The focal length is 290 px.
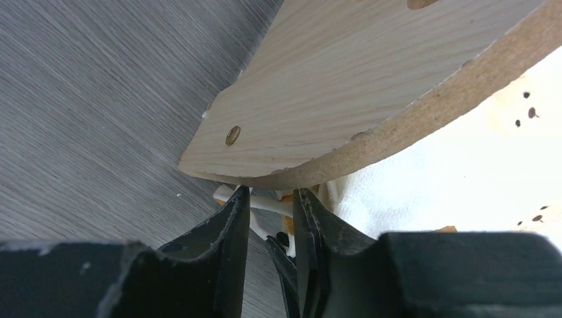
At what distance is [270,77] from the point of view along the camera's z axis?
0.532 ft

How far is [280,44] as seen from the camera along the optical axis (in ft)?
0.591

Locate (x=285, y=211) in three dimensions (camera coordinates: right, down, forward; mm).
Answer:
(2, 30, 168)

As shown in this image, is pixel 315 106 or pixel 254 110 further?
pixel 254 110

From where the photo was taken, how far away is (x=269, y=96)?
148 millimetres

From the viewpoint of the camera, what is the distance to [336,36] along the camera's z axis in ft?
0.398

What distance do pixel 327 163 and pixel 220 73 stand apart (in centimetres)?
19.4

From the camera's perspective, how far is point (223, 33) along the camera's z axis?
25.4cm

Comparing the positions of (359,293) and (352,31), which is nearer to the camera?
(359,293)

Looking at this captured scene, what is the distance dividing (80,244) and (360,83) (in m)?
0.081

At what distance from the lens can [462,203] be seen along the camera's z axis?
0.136 meters

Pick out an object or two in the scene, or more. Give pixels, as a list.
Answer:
- white tie (265,204)

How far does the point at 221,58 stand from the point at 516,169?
22.4 cm

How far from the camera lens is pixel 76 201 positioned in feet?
0.646

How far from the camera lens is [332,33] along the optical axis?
4.98 inches

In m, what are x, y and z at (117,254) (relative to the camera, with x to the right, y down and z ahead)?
(-0.019, 0.011, 0.033)

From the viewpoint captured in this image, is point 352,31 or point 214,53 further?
point 214,53

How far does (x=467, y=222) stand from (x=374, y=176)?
0.184 ft
